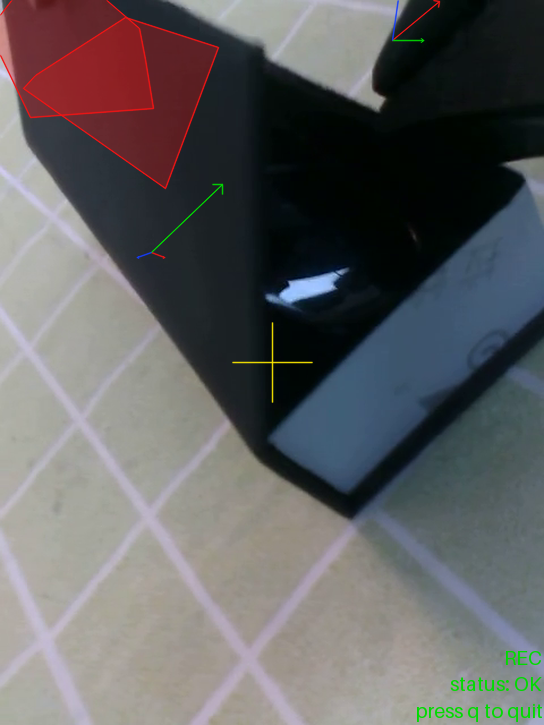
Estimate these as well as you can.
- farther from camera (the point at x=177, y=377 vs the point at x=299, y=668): the point at x=177, y=377
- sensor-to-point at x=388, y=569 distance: 0.13 m
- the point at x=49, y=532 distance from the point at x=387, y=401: 0.11 m
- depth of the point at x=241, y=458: 0.16 m
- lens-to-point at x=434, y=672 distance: 0.12 m
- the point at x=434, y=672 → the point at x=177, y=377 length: 0.10 m
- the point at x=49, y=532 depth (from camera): 0.18 m
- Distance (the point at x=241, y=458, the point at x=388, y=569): 0.05 m
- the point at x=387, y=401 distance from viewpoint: 0.12 m
